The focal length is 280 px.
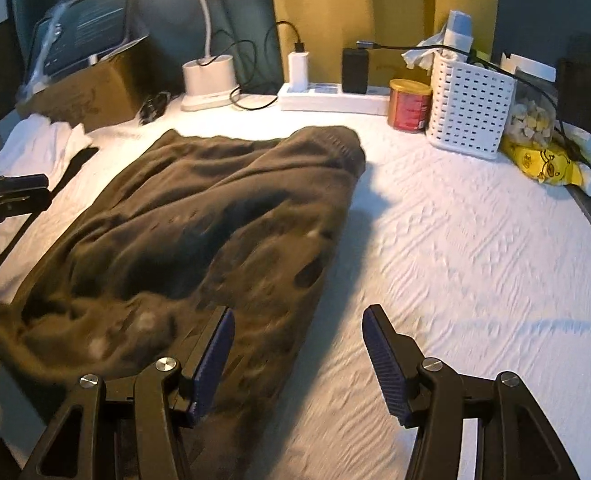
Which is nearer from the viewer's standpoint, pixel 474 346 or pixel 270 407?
pixel 270 407

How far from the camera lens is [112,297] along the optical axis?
0.518ft

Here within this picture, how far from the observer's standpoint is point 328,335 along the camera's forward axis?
0.513 feet

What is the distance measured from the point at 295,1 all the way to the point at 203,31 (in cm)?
16.9

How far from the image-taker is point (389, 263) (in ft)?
0.617

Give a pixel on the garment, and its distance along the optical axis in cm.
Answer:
[211,222], 17.3 cm

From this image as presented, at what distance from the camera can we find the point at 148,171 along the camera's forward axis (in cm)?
24.3

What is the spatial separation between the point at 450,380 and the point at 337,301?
10.8 centimetres

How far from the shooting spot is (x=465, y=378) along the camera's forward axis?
0.069 metres

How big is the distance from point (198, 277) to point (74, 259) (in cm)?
10.5

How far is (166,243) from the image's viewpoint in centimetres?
16.8

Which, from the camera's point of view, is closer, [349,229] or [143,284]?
[143,284]

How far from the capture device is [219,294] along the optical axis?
0.526 feet

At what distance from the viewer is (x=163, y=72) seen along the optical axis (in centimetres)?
43.5

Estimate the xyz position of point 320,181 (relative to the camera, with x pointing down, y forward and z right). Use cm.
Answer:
(-4.0, 19.0, 1.7)

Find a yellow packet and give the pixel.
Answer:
[541, 163]

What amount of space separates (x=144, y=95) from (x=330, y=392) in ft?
1.920

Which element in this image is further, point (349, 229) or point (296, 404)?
point (349, 229)

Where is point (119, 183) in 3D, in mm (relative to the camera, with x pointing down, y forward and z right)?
(-57, 242, -181)
